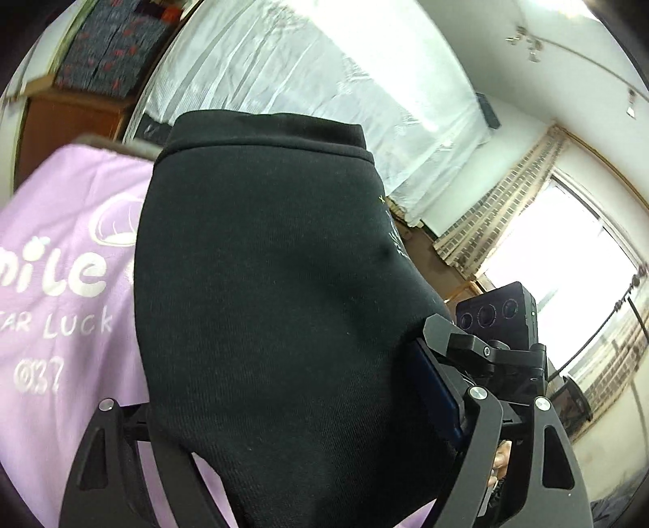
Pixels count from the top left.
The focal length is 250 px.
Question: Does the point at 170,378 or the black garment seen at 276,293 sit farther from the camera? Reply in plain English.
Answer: Checking the point at 170,378 against the black garment seen at 276,293, the farther from the camera turns out to be the black garment seen at 276,293.

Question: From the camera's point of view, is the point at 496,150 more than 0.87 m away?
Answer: Yes

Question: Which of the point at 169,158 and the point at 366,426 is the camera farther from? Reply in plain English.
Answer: Depth comparison of the point at 169,158 and the point at 366,426: the farther is the point at 169,158.

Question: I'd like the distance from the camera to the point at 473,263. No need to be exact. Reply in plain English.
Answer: The point at 473,263 sits 1.43 m from the camera.

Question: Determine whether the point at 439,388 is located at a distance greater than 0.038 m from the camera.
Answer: Yes

